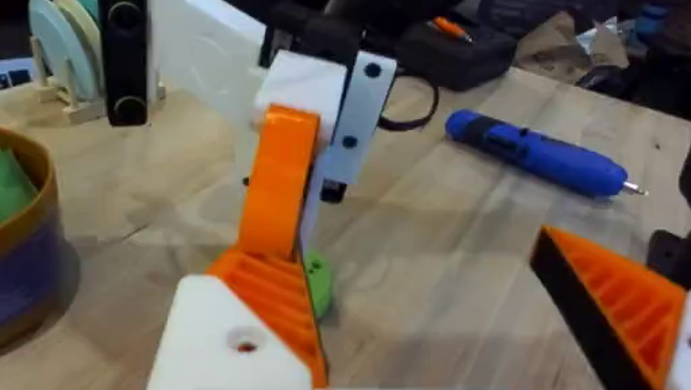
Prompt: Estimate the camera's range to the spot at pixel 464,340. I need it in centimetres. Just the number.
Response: 37.1

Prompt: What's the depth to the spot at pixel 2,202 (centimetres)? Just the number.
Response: 30.3

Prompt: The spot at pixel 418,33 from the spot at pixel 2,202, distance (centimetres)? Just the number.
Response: 64.6

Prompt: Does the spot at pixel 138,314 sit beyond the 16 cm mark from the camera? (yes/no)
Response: Yes

